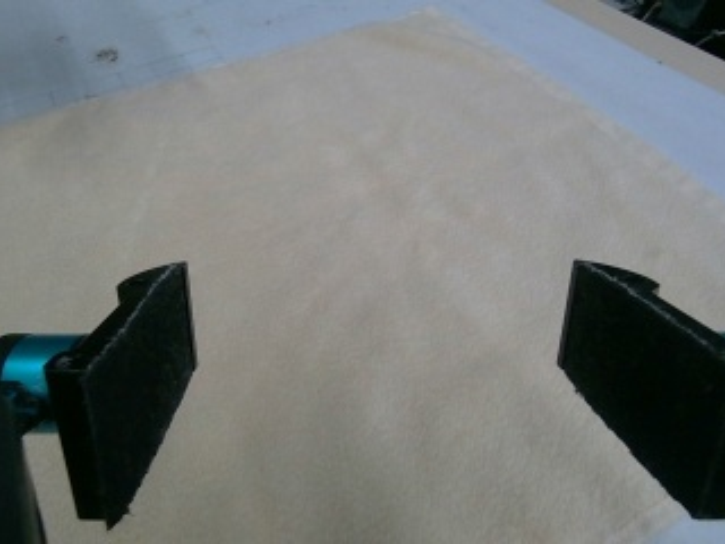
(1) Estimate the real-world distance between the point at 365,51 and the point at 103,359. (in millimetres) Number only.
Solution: 348
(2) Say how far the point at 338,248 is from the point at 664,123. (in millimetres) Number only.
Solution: 224
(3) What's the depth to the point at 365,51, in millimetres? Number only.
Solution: 364
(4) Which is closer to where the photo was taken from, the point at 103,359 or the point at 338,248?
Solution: point at 103,359
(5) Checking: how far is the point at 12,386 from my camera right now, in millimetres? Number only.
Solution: 67
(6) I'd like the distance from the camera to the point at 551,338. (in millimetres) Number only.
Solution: 215
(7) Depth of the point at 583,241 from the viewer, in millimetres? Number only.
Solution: 251
